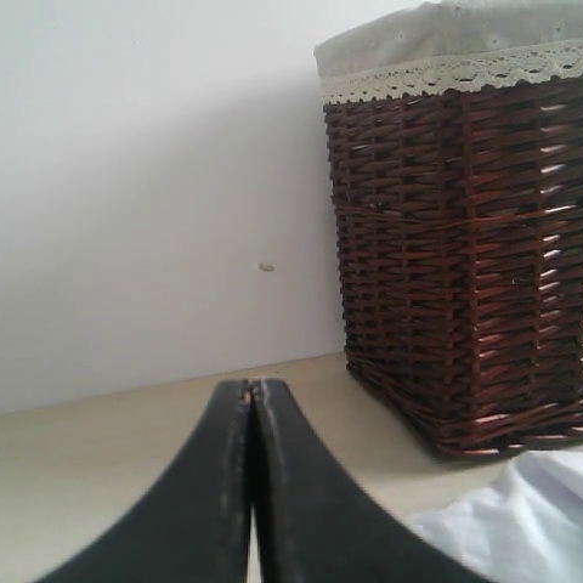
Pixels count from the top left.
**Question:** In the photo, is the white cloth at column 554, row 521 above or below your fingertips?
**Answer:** below

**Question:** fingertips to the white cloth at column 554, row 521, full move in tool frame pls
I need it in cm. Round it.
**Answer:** right: 19 / down: 21 / forward: 20

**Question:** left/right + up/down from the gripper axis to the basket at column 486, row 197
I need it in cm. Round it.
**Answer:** right: 17 / down: 4

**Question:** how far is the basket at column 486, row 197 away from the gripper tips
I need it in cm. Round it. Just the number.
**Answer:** 37

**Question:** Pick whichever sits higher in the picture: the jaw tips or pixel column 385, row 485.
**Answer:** the jaw tips

